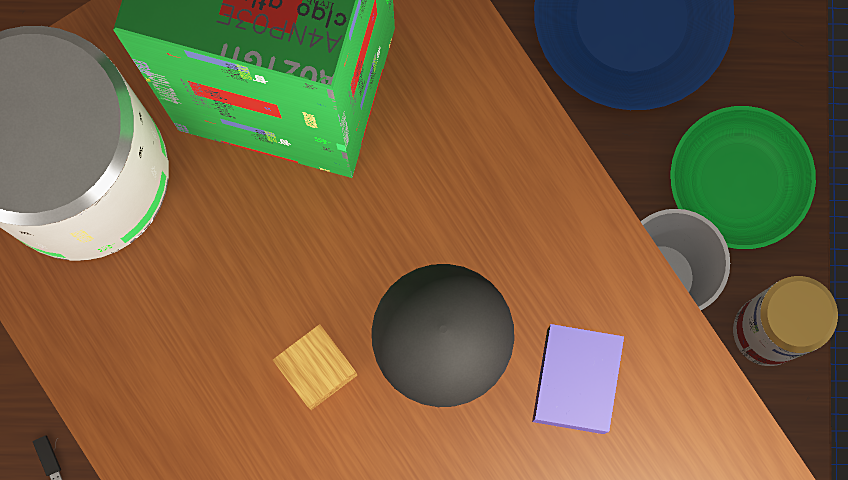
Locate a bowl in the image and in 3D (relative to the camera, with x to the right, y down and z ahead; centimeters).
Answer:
(744, 175), at (24.2, -4.9, 153.1)

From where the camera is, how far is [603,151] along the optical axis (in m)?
1.538

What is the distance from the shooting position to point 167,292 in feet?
2.743

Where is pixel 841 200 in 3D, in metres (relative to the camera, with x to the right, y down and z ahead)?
(0.497, -0.047, 2.417)

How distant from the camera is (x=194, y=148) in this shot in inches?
33.23

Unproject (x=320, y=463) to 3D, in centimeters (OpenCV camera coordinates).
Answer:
(-4.2, 9.1, 82.7)

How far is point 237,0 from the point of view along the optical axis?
2.192 feet

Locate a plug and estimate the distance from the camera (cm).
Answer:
(47, 458), 150.1 cm

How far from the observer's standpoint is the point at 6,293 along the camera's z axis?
0.836 m

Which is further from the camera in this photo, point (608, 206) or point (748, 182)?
point (748, 182)

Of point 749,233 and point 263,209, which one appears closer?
point 263,209

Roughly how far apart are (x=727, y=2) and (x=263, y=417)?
2.637ft

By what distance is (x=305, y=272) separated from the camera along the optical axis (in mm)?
837

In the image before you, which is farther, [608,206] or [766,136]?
[766,136]

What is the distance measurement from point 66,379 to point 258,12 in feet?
0.753

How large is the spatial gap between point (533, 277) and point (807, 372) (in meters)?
0.725

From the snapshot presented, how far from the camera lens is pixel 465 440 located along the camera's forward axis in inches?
32.59

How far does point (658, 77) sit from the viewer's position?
1536 millimetres

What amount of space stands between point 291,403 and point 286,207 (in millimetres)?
81
